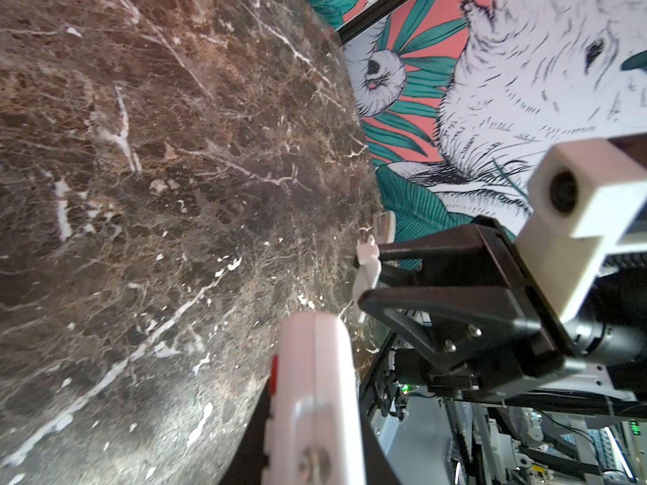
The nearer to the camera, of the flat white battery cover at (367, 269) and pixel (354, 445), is pixel (354, 445).
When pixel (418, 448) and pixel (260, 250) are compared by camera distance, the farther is pixel (418, 448).
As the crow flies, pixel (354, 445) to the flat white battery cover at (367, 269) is 12cm.
